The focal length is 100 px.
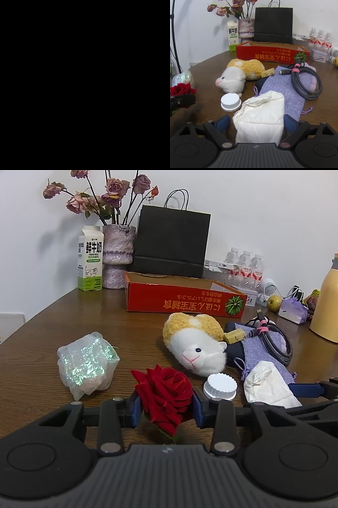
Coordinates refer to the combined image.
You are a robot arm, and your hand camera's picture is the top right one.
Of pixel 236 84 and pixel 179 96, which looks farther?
pixel 236 84

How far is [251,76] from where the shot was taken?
25.5 centimetres

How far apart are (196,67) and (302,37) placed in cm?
62.6

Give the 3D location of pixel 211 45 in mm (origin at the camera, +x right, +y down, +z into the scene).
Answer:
(-445, -411, 916)

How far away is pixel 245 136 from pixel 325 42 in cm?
75.5

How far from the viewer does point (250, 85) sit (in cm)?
25.5

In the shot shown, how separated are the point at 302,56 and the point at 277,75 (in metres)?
0.24

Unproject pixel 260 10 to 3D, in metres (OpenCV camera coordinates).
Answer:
(0.036, -0.499, 0.536)

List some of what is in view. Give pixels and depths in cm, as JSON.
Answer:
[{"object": "red box", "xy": [272, 53], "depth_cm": 40.9}, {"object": "purple pouch", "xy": [281, 85], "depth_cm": 20.2}, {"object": "white pouch", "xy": [261, 116], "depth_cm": 14.7}, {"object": "cap", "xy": [230, 102], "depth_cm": 17.8}]

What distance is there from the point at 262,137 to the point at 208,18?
110.4 centimetres

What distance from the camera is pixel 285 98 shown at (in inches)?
7.18

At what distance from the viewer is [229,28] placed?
23.70 inches

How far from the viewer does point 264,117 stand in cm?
14.5

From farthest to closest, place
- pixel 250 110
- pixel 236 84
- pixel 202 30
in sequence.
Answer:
pixel 202 30
pixel 236 84
pixel 250 110

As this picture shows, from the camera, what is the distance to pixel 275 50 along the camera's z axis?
0.40 m

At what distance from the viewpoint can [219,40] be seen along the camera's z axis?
33.78 inches

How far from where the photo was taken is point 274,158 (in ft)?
0.14

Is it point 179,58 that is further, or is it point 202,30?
point 179,58
